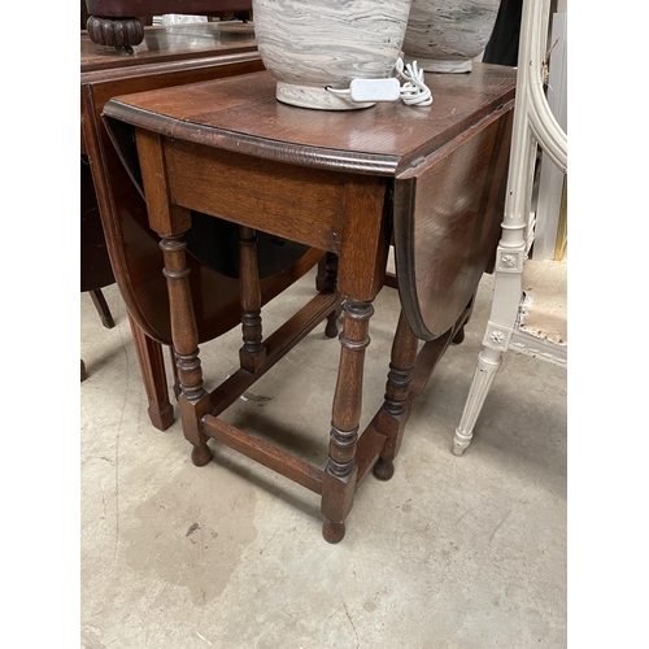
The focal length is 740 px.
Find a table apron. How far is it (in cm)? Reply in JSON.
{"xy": [258, 192], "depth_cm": 115.8}
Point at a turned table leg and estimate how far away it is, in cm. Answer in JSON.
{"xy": [345, 422], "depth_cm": 133.9}
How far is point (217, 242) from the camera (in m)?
1.614
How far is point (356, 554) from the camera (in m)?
1.477
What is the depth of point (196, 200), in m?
1.237
